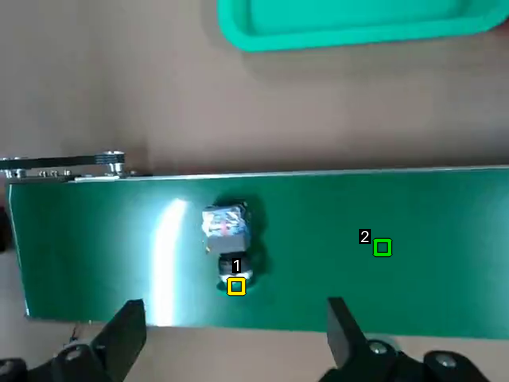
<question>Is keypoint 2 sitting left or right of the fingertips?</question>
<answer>right</answer>
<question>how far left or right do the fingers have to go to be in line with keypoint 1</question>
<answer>0.9cm to the left</answer>
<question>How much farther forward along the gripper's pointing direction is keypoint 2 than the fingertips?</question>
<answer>about 11.2cm</answer>
